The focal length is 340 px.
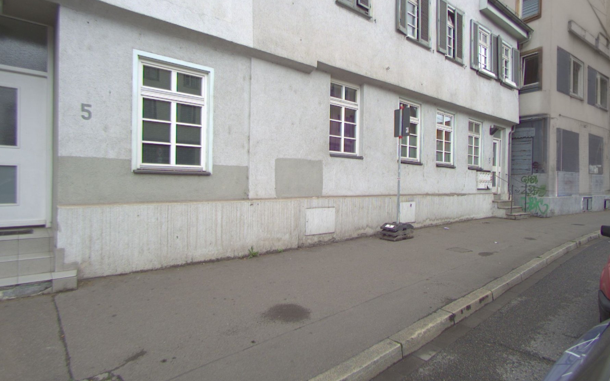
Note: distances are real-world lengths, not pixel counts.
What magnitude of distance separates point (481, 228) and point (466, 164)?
2.83m

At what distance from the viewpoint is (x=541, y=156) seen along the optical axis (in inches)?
533

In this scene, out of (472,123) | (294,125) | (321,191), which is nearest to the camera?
(294,125)

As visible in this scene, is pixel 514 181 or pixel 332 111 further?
pixel 514 181

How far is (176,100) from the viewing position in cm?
542

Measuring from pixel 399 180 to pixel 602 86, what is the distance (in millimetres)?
13612

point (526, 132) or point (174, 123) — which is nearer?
point (174, 123)

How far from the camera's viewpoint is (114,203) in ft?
15.5

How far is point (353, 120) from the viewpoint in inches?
320

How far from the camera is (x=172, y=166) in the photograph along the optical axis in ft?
17.7

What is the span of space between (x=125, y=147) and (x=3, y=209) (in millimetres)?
1852

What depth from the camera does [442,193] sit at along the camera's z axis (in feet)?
34.1

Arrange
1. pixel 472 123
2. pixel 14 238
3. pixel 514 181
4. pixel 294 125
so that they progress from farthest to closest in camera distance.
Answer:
1. pixel 514 181
2. pixel 472 123
3. pixel 294 125
4. pixel 14 238

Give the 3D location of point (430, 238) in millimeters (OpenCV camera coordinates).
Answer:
(2866, 1057, 7813)

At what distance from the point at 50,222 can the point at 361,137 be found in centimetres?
618

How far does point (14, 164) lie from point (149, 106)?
2.00 m

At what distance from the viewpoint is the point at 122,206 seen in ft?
15.6

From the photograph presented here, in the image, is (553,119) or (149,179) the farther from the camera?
(553,119)

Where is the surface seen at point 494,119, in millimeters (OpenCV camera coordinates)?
(7173, -2595, 12881)

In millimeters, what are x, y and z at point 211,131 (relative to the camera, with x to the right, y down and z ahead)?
(-1587, -963, 5738)

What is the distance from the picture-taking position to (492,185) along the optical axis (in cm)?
1338

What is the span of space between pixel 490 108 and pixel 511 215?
3762mm

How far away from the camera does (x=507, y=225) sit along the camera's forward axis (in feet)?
33.9
